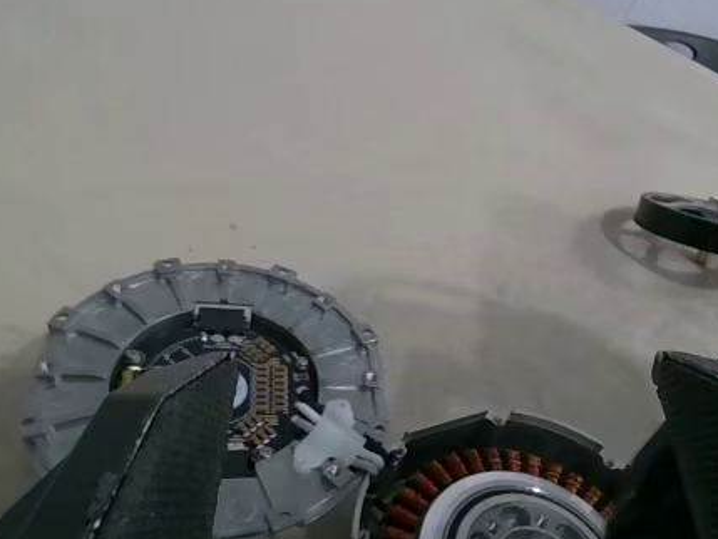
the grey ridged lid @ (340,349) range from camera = 13.7 centimeters
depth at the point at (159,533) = 6.8 centimeters
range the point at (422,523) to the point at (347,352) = 3.7 centimeters
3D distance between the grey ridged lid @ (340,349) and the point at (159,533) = 7.2 centimeters
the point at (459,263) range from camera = 24.0 centimeters
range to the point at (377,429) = 12.4 centimeters
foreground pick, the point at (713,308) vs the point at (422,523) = The point at (422,523)
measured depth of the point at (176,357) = 13.8 centimeters
